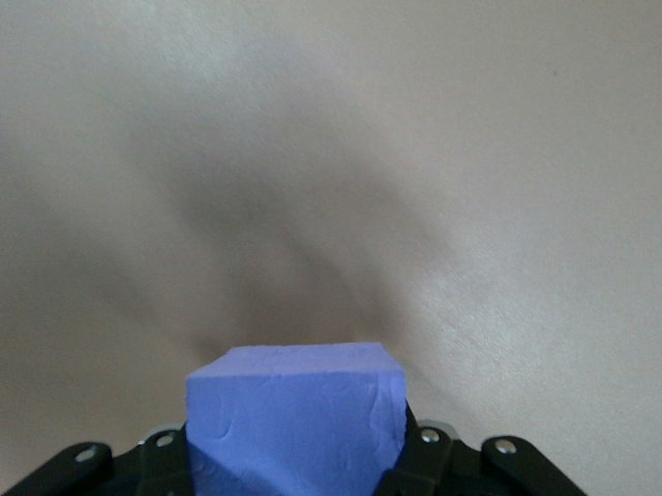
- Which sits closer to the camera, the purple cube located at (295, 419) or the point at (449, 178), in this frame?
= purple cube located at (295, 419)
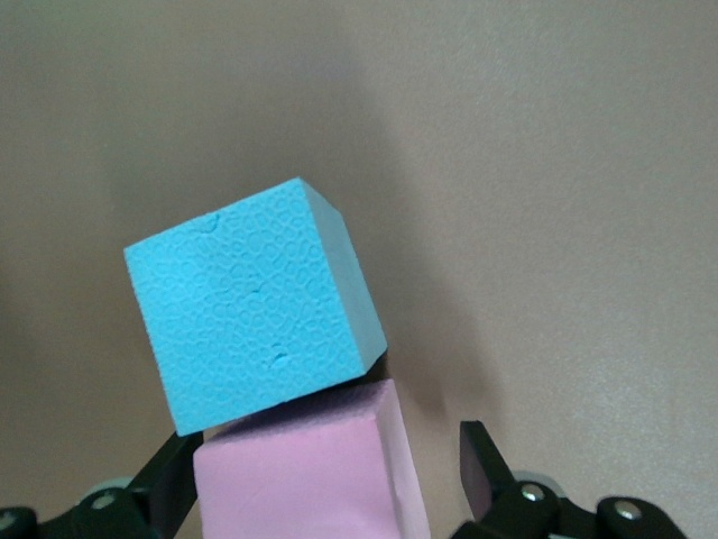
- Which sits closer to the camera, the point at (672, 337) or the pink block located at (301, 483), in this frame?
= pink block located at (301, 483)
